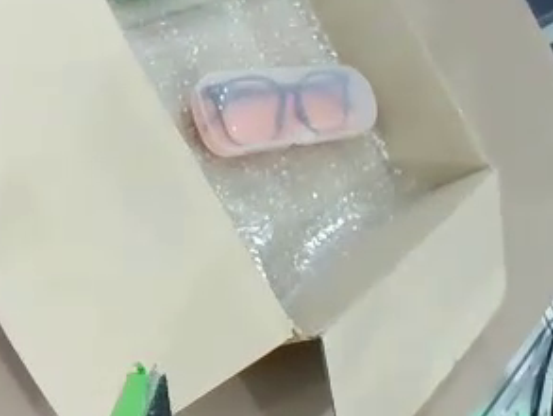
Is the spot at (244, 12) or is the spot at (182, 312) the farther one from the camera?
The spot at (244, 12).
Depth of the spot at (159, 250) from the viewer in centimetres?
About 34.9 centimeters.
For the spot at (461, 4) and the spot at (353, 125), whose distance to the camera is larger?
The spot at (461, 4).
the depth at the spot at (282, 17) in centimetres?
About 56.0 centimeters.
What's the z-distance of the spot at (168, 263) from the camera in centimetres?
About 35.0 centimeters.
